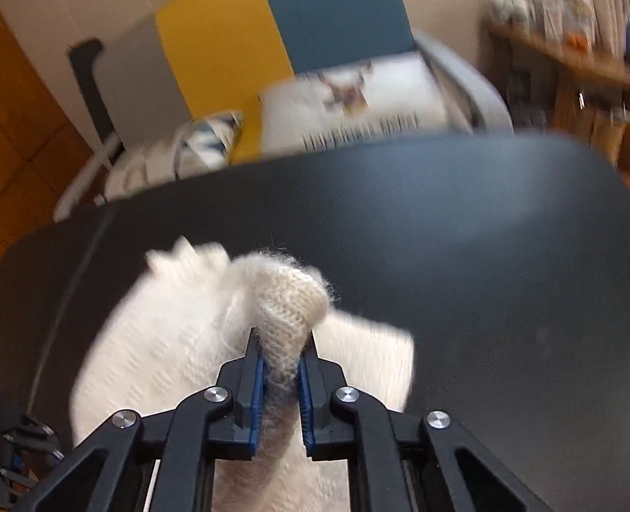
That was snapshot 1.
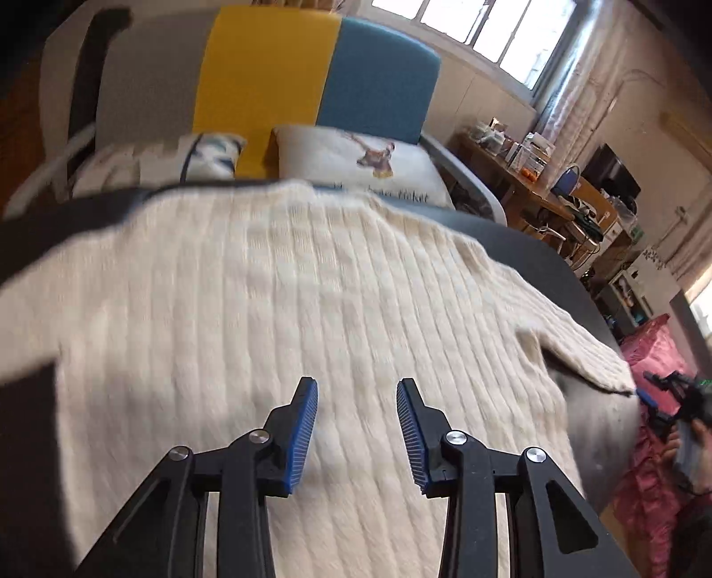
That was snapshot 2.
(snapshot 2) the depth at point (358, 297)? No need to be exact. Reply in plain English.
Close to 243 mm.
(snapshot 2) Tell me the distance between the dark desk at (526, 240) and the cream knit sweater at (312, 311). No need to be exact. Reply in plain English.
Roughly 555 mm in a straight line.
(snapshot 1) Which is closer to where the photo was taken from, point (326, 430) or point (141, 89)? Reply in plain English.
Point (326, 430) is closer to the camera.
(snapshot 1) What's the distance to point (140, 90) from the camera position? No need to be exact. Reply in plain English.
About 863 mm.
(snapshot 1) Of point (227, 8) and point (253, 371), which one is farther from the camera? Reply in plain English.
Point (227, 8) is the farther one.
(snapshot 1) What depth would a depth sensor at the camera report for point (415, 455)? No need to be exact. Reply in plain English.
66 mm from the camera.
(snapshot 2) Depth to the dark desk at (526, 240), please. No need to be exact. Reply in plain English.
Depth: 529 mm.
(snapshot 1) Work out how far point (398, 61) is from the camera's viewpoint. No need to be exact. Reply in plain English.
766 mm or so.
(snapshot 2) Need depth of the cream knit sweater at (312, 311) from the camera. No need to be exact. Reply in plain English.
Looks like 219 mm.
